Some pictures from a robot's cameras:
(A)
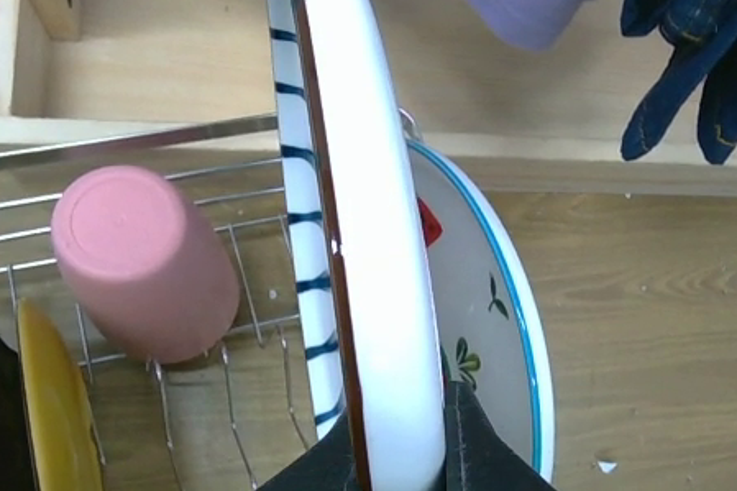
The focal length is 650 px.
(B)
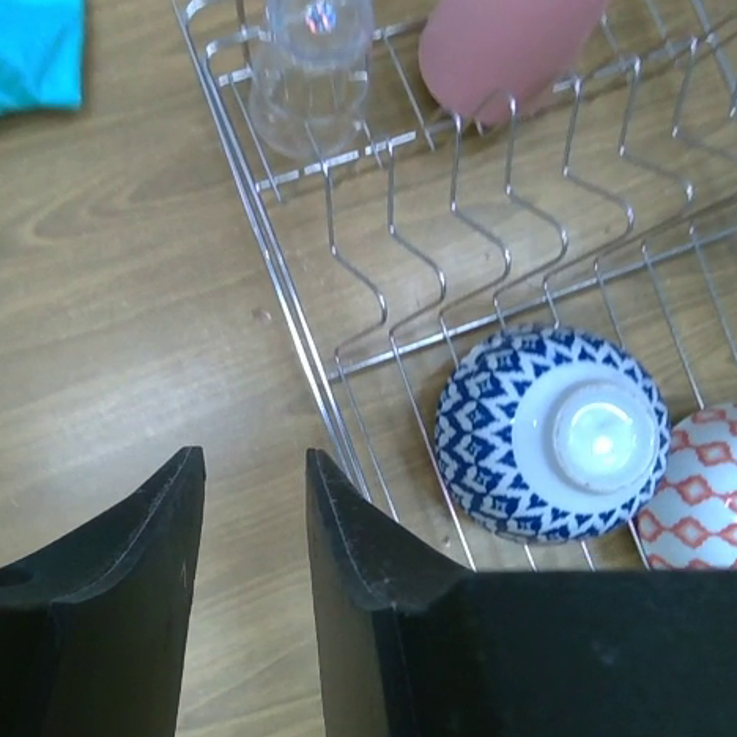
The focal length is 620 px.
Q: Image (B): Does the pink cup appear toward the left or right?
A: Right
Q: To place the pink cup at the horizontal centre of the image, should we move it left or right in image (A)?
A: Right
